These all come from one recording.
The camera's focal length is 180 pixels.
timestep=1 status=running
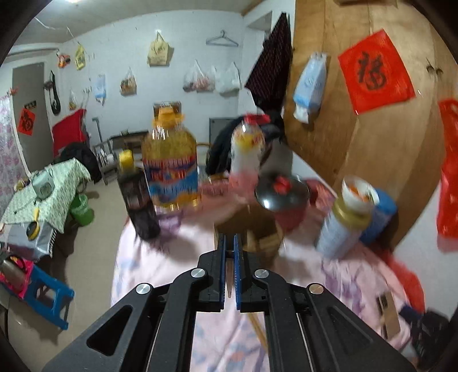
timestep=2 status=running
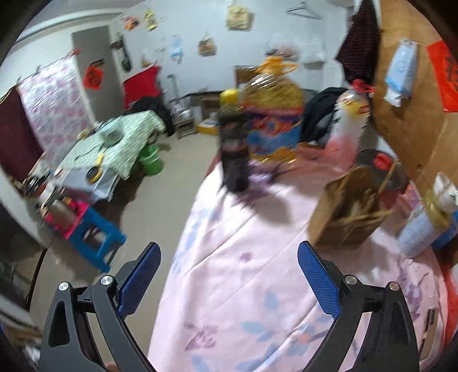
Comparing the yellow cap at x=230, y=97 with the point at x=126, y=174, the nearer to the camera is the yellow cap at x=230, y=97.
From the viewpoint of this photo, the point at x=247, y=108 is 0.41 metres away.
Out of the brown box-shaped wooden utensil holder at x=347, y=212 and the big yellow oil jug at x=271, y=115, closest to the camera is the brown box-shaped wooden utensil holder.
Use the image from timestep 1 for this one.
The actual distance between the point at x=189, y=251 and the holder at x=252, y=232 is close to 0.20 metres.
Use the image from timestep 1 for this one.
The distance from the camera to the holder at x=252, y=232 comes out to 0.40 metres.
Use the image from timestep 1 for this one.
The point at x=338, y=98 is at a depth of 0.64 metres.
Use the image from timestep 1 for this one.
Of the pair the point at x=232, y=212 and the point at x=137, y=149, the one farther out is the point at x=137, y=149.
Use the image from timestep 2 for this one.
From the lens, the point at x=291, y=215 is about 0.43 metres away.
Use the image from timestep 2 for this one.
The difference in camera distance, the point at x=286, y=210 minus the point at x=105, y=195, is -0.61 metres.
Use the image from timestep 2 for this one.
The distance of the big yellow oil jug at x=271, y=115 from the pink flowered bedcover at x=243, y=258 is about 0.34 metres.
